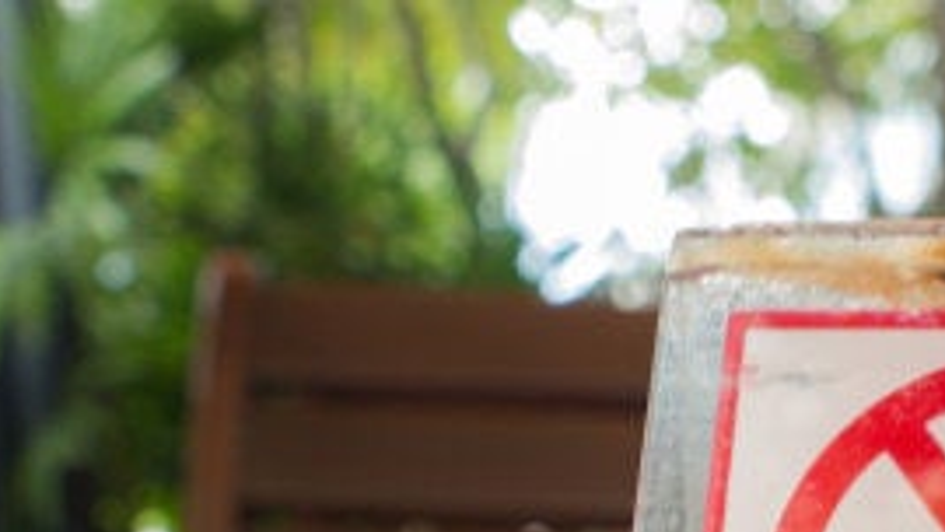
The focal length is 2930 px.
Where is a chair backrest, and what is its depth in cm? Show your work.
Position in the image: (407, 491)
Edge pixels: (187, 523), (635, 460)
Size in pixels = sqrt((635 - 187)^2 + (523 - 460)^2) = 452 px
True size ≈ 23.2 cm
Distance from the camera = focal length * true size / size in pixels = 2930 * 23.2 / 452 = 150.4 cm
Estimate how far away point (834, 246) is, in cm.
51.2
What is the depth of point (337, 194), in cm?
214.3
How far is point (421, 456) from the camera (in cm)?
151.3
